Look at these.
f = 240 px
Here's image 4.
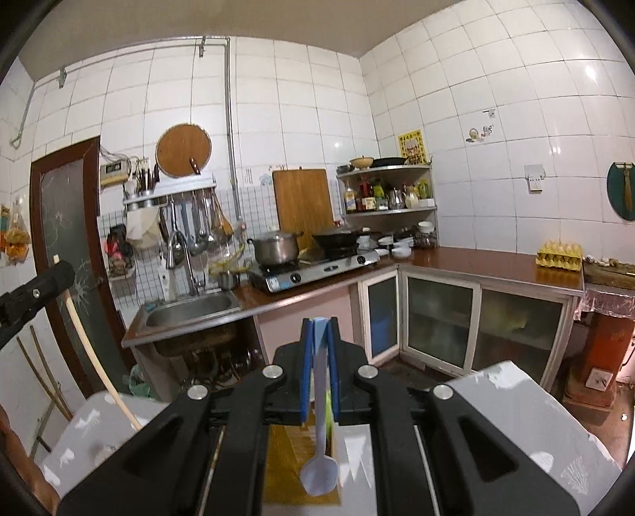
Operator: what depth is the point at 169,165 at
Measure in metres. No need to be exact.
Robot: 1.2
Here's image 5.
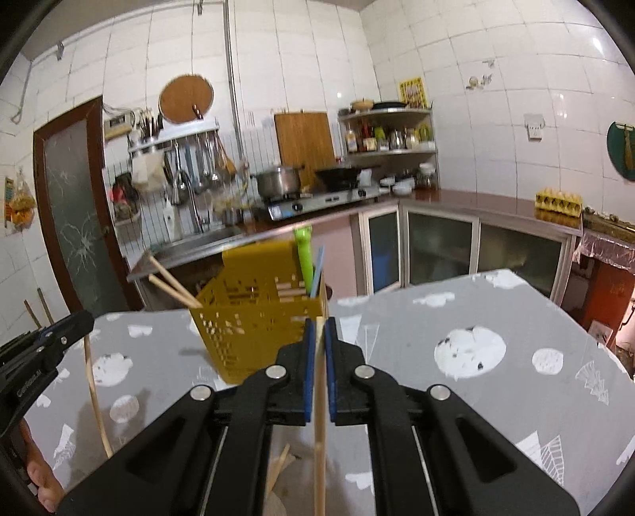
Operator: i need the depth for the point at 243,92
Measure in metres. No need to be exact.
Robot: 1.3
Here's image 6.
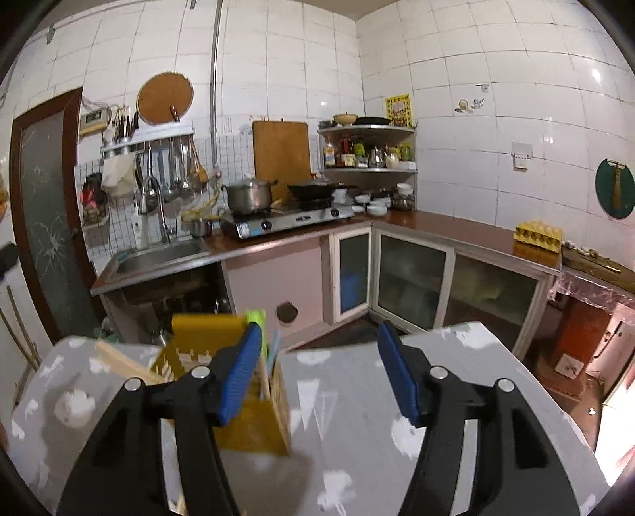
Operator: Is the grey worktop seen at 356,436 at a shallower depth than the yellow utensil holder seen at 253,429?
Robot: No
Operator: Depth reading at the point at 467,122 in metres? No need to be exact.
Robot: 1.2
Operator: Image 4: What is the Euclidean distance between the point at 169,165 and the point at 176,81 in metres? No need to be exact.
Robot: 0.7
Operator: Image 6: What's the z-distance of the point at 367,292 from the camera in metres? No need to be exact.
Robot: 1.6
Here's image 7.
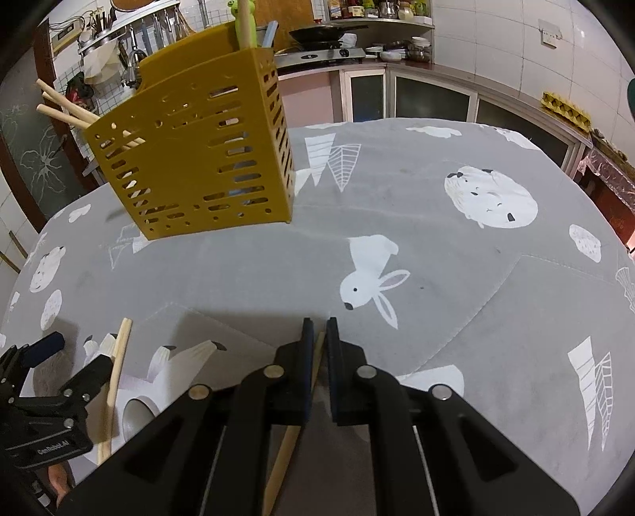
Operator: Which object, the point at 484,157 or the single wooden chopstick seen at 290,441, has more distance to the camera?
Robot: point at 484,157
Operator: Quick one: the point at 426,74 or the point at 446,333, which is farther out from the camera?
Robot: point at 426,74
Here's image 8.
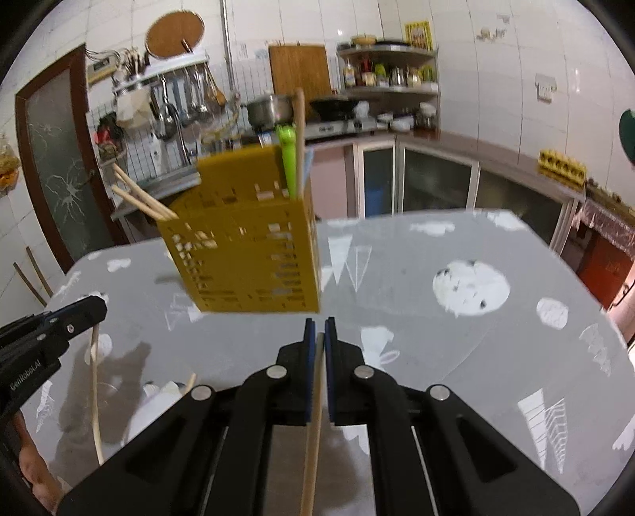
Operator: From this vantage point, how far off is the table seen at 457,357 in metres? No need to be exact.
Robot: 0.2
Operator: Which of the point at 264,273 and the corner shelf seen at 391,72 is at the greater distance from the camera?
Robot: corner shelf seen at 391,72
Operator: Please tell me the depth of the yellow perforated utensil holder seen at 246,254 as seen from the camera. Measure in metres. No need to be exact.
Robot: 0.2
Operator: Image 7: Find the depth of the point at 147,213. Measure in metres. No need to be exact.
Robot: 0.2
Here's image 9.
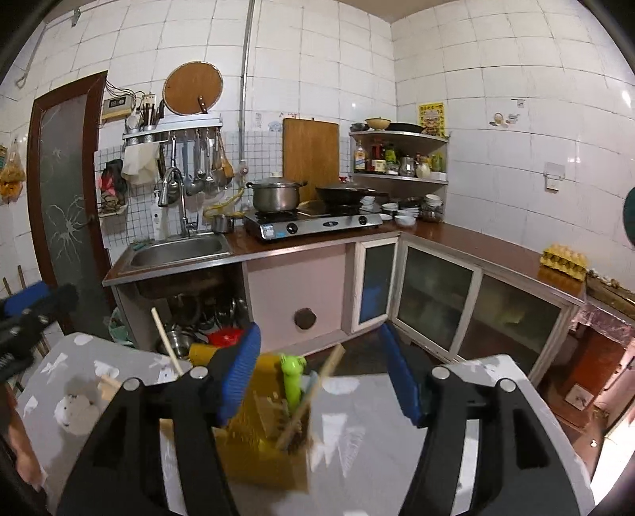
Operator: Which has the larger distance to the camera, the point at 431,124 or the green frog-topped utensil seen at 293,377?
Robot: point at 431,124
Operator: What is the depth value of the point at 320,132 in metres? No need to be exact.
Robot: 1.5
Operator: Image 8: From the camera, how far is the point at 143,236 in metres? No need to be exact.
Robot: 0.9
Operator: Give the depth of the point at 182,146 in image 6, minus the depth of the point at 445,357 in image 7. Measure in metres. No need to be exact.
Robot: 1.1
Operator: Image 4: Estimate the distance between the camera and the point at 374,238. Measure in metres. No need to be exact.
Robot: 2.0
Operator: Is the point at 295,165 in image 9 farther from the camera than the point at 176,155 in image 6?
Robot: Yes
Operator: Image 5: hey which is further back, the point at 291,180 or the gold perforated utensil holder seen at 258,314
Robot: point at 291,180
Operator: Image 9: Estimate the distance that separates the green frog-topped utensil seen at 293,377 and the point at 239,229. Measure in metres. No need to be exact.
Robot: 1.3
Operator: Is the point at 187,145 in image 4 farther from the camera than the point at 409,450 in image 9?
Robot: Yes
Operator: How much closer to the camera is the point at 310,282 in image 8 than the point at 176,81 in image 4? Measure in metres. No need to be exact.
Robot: 0.9
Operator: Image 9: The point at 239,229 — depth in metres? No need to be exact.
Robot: 1.4
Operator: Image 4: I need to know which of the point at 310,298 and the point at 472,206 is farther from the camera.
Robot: point at 472,206
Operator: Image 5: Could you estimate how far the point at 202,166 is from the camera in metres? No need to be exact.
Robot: 1.3
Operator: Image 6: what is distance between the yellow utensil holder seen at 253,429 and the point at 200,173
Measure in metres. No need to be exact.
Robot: 1.4
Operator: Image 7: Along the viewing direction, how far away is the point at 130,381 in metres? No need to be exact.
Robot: 0.1
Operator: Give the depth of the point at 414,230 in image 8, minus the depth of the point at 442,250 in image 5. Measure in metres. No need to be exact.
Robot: -1.0
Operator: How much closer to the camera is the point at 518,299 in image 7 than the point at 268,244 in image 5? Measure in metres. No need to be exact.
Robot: 0.2
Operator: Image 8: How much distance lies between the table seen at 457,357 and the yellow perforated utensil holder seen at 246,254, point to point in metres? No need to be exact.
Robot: 0.2
